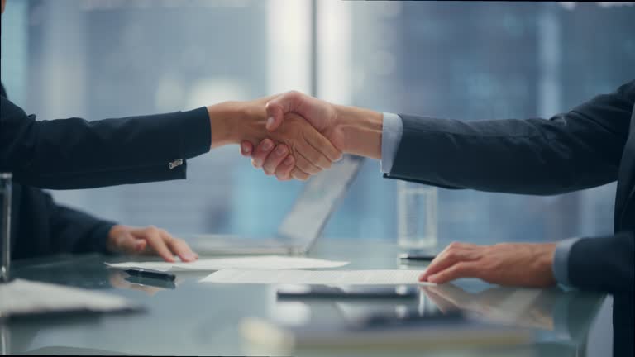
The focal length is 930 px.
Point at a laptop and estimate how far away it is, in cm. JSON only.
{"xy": [295, 220], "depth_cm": 154.4}
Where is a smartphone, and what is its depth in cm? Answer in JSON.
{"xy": [346, 291], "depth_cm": 96.4}
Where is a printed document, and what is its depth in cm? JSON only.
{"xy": [236, 264], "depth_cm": 123.0}
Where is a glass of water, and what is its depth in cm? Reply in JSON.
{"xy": [417, 216], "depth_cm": 156.2}
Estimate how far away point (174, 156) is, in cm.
128.2
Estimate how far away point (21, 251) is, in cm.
141.2
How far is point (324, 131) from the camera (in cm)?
151.1
